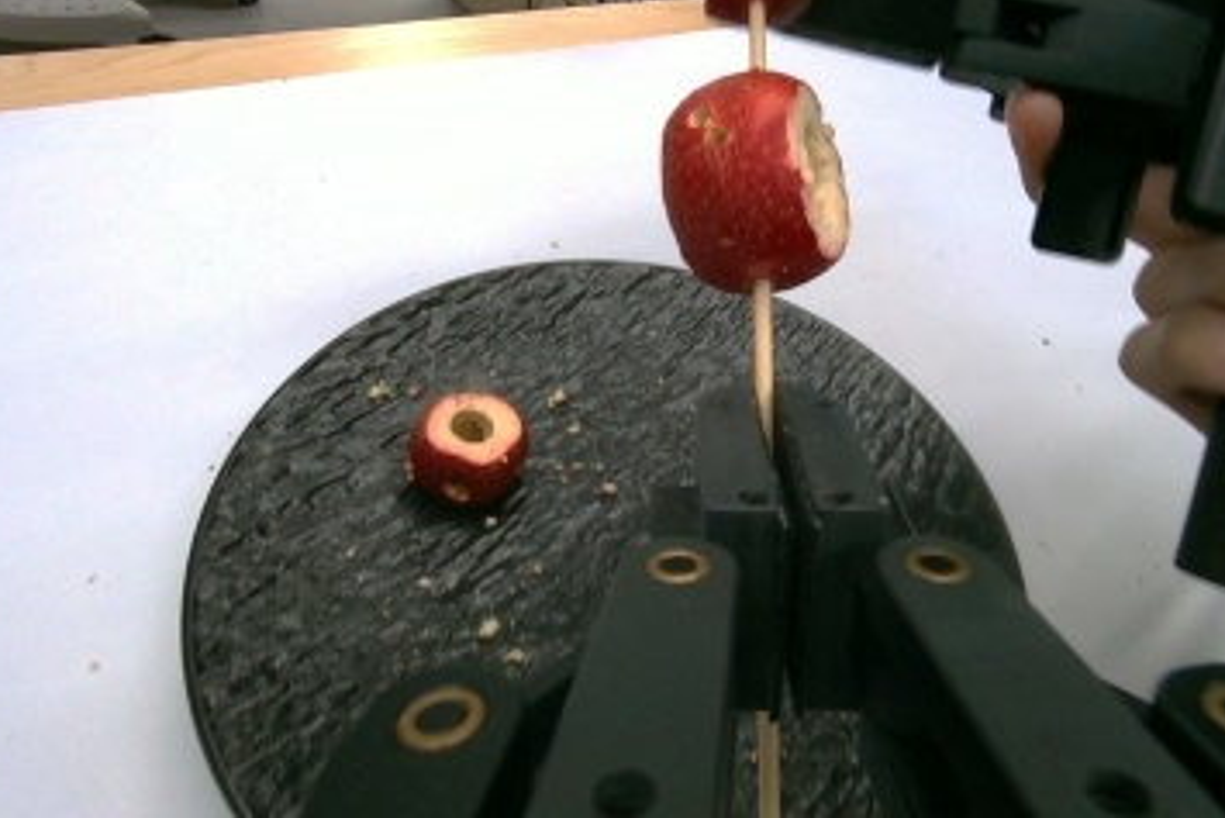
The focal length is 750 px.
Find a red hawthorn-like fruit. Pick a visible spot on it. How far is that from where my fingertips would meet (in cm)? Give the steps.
Where the fingertips would meet: pixel (755, 447), depth ≈ 11.2 cm
Red hawthorn-like fruit: pixel (753, 198), depth ≈ 8.9 cm
Ahead = object depth − fingertip depth = 8.9 − 11.2 = -2.3 cm
Right of the fingertips ≈ -0.2 cm
Down from the fingertips ≈ -3.1 cm
Total distance = √(ahead² + right² + down²) = √((-2.3)² + (-0.2)² + (-3.1)²) = 3.9 cm
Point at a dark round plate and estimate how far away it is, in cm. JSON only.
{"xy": [350, 581], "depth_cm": 17.7}
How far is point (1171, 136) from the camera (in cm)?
14.8
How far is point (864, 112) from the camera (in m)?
0.441
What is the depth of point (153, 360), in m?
0.228
